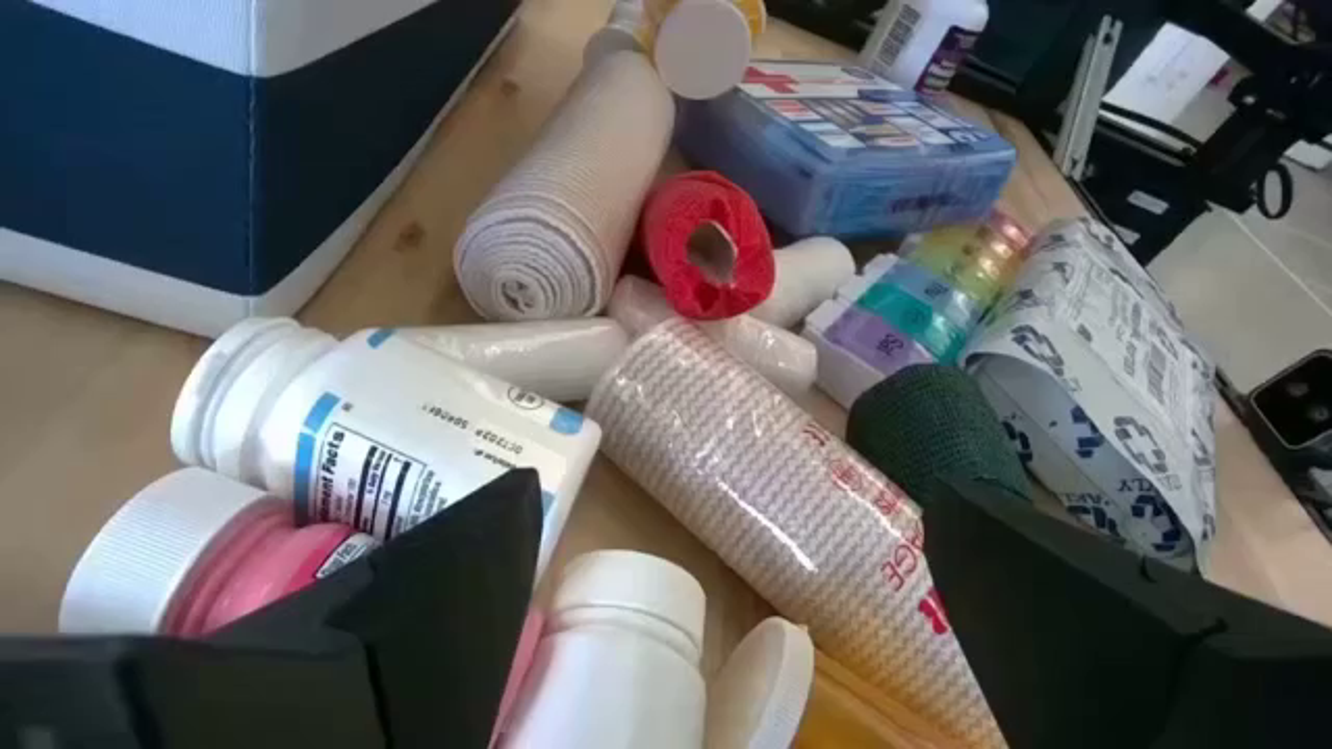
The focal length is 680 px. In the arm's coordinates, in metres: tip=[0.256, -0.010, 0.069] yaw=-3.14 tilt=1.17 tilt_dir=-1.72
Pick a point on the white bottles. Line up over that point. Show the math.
White bottles: at (621, 662)
Going straight down, the gripper lands at: (639, 632)
Offset right in the picture ≈ -0.005 m
Offset up in the picture ≈ -0.008 m
Picture right, in the arm's axes = (cos(yaw), sin(yaw)) = (cos(-3.14), sin(-3.14)) = (-1.000, -0.002)
Picture up, in the arm's axes = (-sin(yaw), cos(yaw)) = (0.002, -1.000)
Move = offset right · picture right + offset up · picture up = -0.005 · (-1.000, -0.002) + (-0.008) · (0.002, -1.000) = (0.005, 0.008) m
Target = tip + move = (0.256, -0.010) + (0.005, 0.008) = (0.261, -0.002) m
Distance to move = √(0.005² + 0.008²) = 0.009 m
Lined up before the move (within 0.02 m)? 0.009 < 0.02, so yes
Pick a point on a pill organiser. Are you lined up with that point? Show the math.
Pill organiser: at (939, 292)
Going straight down, the gripper lands at: (639, 632)
Offset right in the picture ≈ 0.137 m
Offset up in the picture ≈ 0.184 m
Picture right, in the arm's axes = (cos(yaw), sin(yaw)) = (cos(-3.14), sin(-3.14)) = (-1.000, -0.002)
Picture up, in the arm's axes = (-sin(yaw), cos(yaw)) = (0.002, -1.000)
Move = offset right · picture right + offset up · picture up = 0.137 · (-1.000, -0.002) + 0.184 · (0.002, -1.000) = (-0.137, -0.184) m
Target = tip + move = (0.256, -0.010) + (-0.137, -0.184) = (0.119, -0.194) m
Distance to move = √((-0.137)² + (-0.184)²) = 0.229 m
Lined up (within 0.02 m)? 0.229 ≥ 0.02, so no
